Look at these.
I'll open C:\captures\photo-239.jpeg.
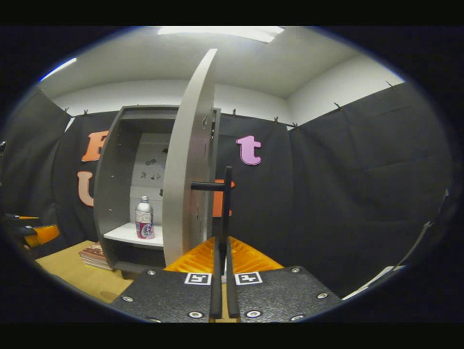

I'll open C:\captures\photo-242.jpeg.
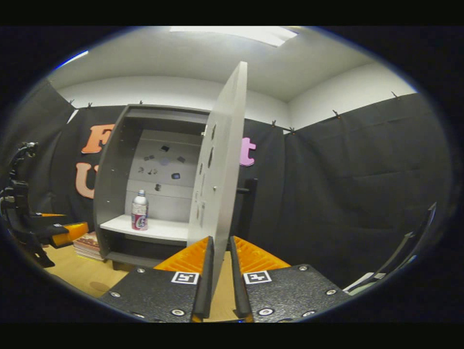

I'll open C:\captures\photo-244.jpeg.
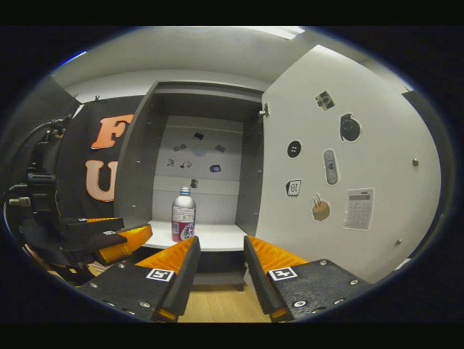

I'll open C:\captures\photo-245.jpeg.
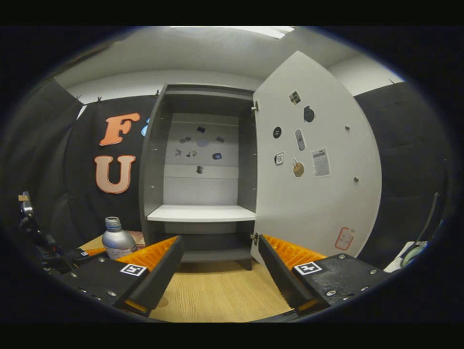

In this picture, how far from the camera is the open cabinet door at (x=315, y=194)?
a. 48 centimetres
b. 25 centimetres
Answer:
b
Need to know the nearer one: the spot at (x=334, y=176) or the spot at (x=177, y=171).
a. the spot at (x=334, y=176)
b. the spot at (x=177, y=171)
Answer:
a
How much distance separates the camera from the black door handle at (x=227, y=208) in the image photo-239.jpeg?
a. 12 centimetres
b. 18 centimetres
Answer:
a
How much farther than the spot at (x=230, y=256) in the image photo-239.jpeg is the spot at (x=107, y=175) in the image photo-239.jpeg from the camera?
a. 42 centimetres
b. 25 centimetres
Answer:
b
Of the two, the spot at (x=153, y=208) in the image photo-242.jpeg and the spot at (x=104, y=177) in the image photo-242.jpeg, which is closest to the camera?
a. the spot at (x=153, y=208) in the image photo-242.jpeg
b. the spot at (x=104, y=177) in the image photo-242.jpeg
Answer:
b
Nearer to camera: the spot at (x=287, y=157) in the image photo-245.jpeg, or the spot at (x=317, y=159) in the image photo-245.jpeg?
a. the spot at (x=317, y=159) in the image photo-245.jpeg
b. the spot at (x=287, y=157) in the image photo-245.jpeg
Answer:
a
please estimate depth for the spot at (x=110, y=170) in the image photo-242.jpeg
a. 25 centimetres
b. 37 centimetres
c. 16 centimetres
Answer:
b
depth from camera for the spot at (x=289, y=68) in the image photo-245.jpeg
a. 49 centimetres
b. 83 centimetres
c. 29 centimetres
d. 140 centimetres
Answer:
c
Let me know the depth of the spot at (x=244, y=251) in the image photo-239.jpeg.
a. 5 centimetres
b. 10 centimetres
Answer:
b
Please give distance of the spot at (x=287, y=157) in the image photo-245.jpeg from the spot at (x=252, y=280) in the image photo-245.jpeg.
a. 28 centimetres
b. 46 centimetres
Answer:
b
